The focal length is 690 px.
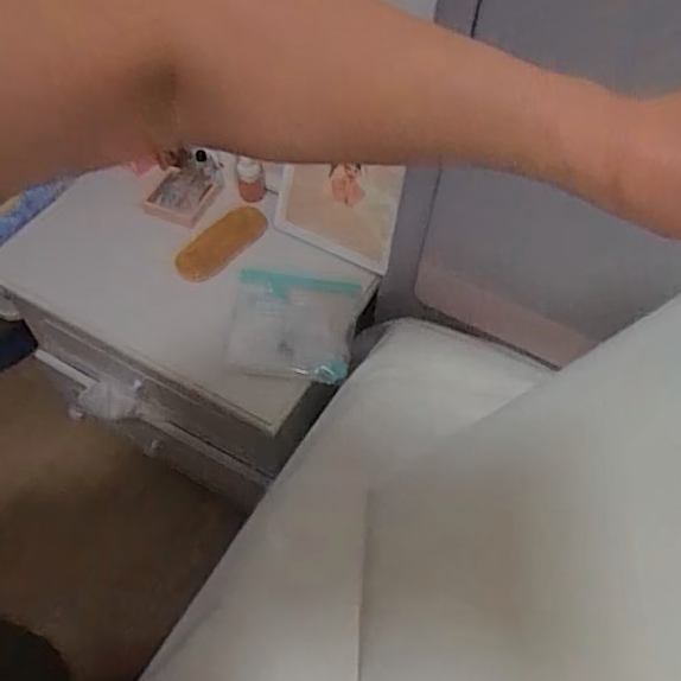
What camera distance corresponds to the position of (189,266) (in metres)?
0.953

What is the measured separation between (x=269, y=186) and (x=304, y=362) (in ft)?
0.990

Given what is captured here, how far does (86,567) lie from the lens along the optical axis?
118.7 cm

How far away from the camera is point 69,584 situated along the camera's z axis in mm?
1168

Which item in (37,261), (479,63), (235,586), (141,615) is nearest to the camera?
(479,63)

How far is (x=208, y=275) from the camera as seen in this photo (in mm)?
946

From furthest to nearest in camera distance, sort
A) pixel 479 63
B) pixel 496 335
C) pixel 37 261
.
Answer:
pixel 37 261 > pixel 496 335 > pixel 479 63

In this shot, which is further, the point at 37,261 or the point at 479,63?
the point at 37,261

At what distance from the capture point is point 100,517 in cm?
124.4

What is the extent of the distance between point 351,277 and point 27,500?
74.7 cm

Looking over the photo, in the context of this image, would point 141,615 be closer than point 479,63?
No

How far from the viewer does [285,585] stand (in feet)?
2.311

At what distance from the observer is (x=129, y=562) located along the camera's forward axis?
119.7 cm

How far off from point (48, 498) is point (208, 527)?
0.299m

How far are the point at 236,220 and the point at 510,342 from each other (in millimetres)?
435

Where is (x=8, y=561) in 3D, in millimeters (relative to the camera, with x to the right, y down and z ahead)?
(-565, 377, 1171)

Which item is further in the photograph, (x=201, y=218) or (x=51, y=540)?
(x=51, y=540)

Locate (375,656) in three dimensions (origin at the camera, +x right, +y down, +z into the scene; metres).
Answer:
(0.023, 0.207, 0.450)

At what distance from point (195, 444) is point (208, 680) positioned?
1.413 ft

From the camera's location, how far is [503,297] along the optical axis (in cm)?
81.4

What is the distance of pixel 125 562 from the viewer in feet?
3.919

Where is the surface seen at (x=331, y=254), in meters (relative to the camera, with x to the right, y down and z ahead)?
(-0.013, -0.121, 0.970)

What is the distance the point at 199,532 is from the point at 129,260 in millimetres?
536
